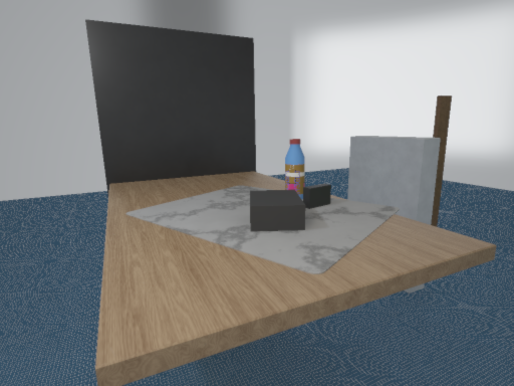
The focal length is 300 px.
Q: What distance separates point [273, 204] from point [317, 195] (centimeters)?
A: 19.8
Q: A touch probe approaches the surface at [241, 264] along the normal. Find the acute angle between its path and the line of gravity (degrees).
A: 0
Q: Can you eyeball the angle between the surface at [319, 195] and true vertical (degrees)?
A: 0
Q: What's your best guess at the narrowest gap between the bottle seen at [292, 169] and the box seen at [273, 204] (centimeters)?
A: 10.3
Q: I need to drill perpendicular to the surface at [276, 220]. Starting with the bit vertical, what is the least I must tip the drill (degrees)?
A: 90
